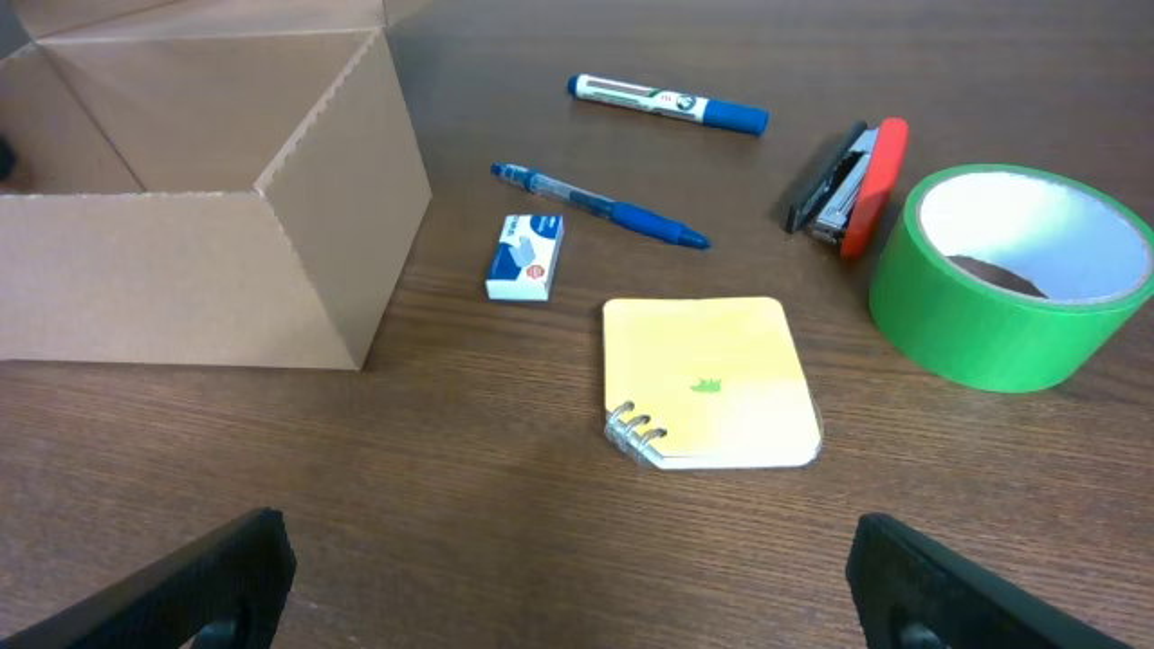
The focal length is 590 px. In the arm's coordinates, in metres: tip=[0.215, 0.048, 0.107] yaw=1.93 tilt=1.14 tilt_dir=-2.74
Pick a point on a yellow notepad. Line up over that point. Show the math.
Yellow notepad: at (704, 366)
Going straight down, the gripper lands: below the image
Gap right in the image ≈ 0.046 m
Gap up in the image ≈ 0.111 m
Image right, in the arm's axes = (cos(yaw), sin(yaw)) = (cos(1.93), sin(1.93)) = (-0.352, 0.936)
Image up, in the arm's axes = (-sin(yaw), cos(yaw)) = (-0.936, -0.352)
Move = gap right · image right + gap up · image up = 0.046 · (-0.352, 0.936) + 0.111 · (-0.936, -0.352) = (-0.120, 0.004) m
Target = tip + move = (0.215, 0.048) + (-0.120, 0.004) = (0.095, 0.052) m
Distance to move = √((-0.120)² + 0.004²) = 0.120 m
Lined up before moving (within 0.02 m)? 0.120 ≥ 0.02, so no
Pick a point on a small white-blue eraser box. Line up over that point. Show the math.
Small white-blue eraser box: at (523, 267)
Going straight down, the gripper lands: below the image
Gap right in the image ≈ -0.034 m
Gap up in the image ≈ 0.174 m
Image right, in the arm's axes = (cos(yaw), sin(yaw)) = (cos(1.93), sin(1.93)) = (-0.352, 0.936)
Image up, in the arm's axes = (-sin(yaw), cos(yaw)) = (-0.936, -0.352)
Move = gap right · image right + gap up · image up = -0.034 · (-0.352, 0.936) + 0.174 · (-0.936, -0.352) = (-0.151, -0.093) m
Target = tip + move = (0.215, 0.048) + (-0.151, -0.093) = (0.064, -0.045) m
Distance to move = √((-0.151)² + (-0.093)²) = 0.177 m
Lined up before moving (within 0.02 m)? 0.177 ≥ 0.02, so no
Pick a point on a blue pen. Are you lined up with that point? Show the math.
Blue pen: at (626, 215)
Going straight down, the gripper lands: below the image
Gap right in the image ≈ 0.019 m
Gap up in the image ≈ 0.217 m
Image right, in the arm's axes = (cos(yaw), sin(yaw)) = (cos(1.93), sin(1.93)) = (-0.352, 0.936)
Image up, in the arm's axes = (-sin(yaw), cos(yaw)) = (-0.936, -0.352)
Move = gap right · image right + gap up · image up = 0.019 · (-0.352, 0.936) + 0.217 · (-0.936, -0.352) = (-0.210, -0.059) m
Target = tip + move = (0.215, 0.048) + (-0.210, -0.059) = (0.005, -0.011) m
Distance to move = √((-0.210)² + (-0.059)²) = 0.218 m
Lined up (within 0.02 m)? 0.218 ≥ 0.02, so no
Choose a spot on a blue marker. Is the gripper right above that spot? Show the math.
Blue marker: at (675, 105)
Going straight down, the gripper lands: below the image
Gap right in the image ≈ 0.056 m
Gap up in the image ≈ 0.324 m
Image right, in the arm's axes = (cos(yaw), sin(yaw)) = (cos(1.93), sin(1.93)) = (-0.352, 0.936)
Image up, in the arm's axes = (-sin(yaw), cos(yaw)) = (-0.936, -0.352)
Move = gap right · image right + gap up · image up = 0.056 · (-0.352, 0.936) + 0.324 · (-0.936, -0.352) = (-0.323, -0.062) m
Target = tip + move = (0.215, 0.048) + (-0.323, -0.062) = (-0.108, -0.014) m
Distance to move = √((-0.323)² + (-0.062)²) = 0.329 m
Lined up (within 0.02 m)? 0.329 ≥ 0.02, so no
